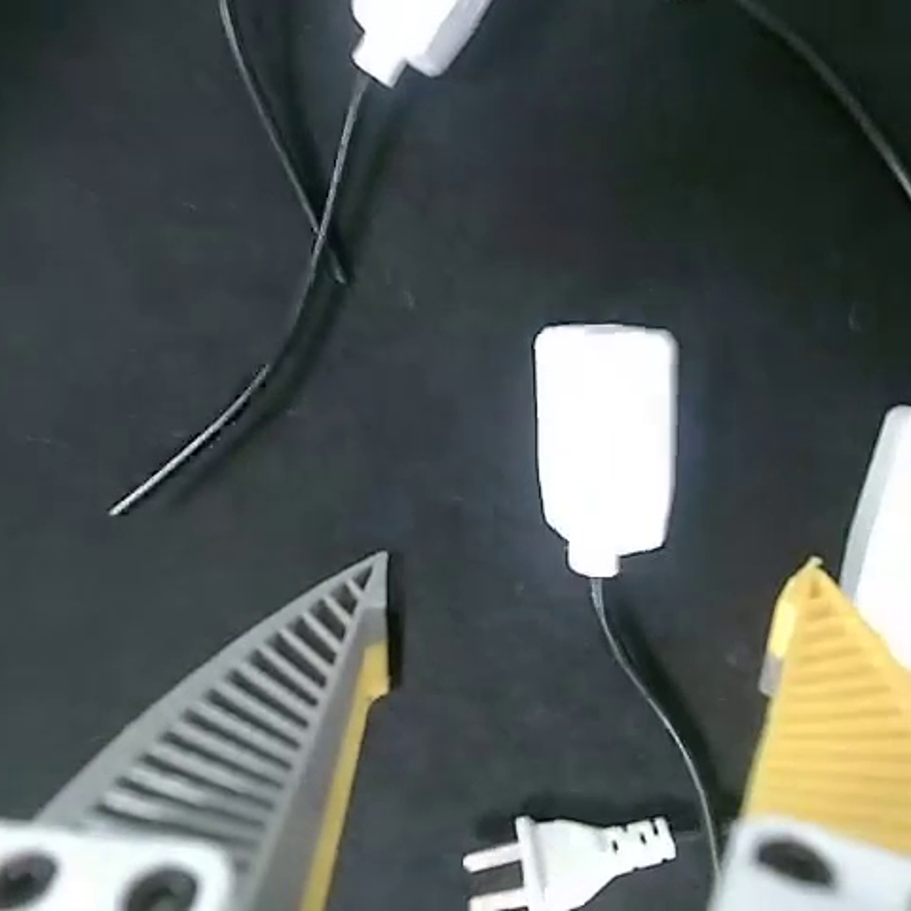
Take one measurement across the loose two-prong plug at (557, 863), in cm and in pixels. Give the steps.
Real size: about 5.1 cm
Edges: (464, 863), (663, 863)
Size in the image = 663 - 464 = 199 px
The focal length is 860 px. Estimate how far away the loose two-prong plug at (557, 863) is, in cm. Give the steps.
Distance from the camera = focal length * real size / size in the image = 860 * 5.1 / 199 = 22.0 cm
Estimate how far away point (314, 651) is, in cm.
10.3
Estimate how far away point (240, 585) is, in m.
0.231
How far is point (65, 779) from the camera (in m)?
0.249
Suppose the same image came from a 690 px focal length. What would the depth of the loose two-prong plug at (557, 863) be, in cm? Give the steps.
Distance from the camera = focal length * real size / size in the image = 690 * 5.1 / 199 = 17.7 cm
